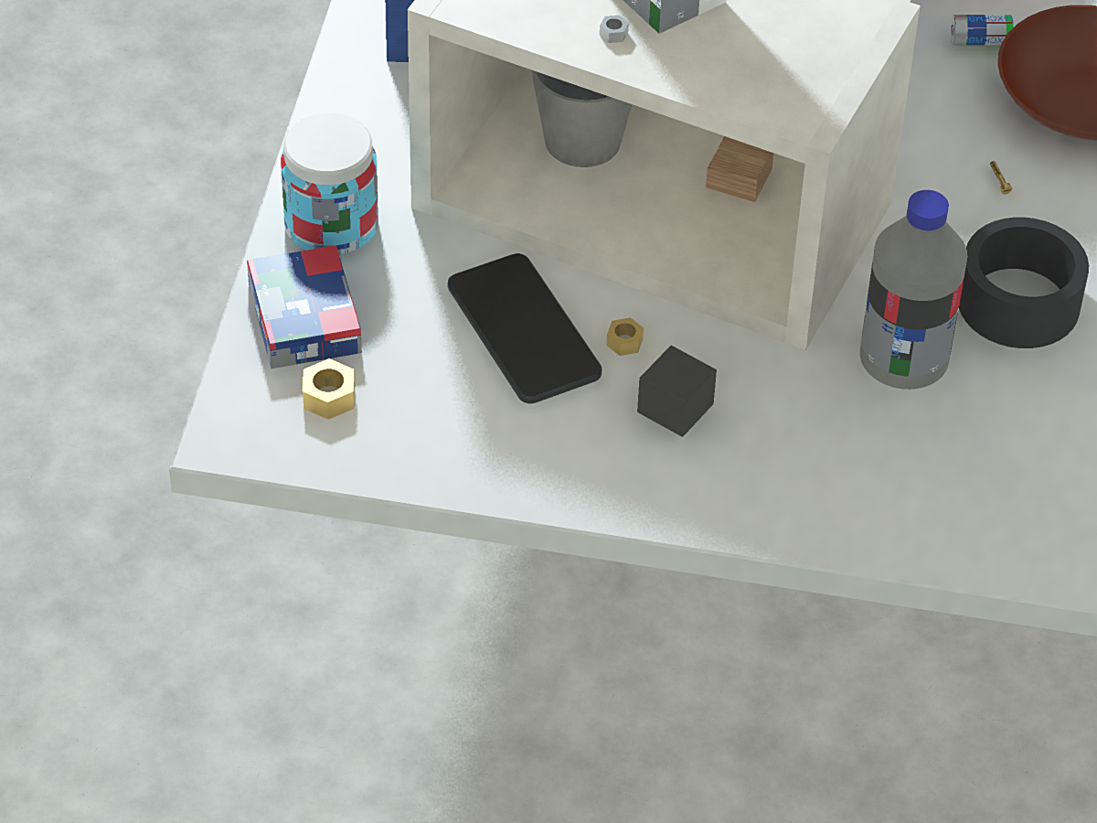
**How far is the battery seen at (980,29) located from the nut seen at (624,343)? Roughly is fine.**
0.5 m.

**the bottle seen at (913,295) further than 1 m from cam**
Yep.

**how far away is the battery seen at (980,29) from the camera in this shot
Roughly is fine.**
2.7 m.

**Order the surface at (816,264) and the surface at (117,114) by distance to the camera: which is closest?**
The surface at (816,264).

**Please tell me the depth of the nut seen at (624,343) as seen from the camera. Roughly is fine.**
2.4 m.

